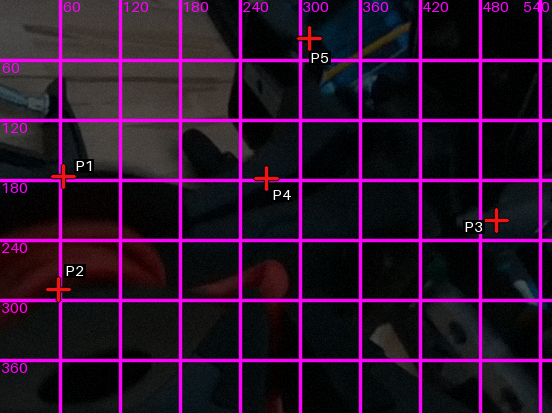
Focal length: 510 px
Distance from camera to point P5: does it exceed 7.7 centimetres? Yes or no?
yes
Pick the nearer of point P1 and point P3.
point P1
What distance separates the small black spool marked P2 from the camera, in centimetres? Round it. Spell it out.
eleven centimetres
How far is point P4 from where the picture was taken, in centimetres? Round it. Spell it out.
fifteen centimetres
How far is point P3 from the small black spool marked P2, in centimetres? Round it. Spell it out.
fourteen centimetres
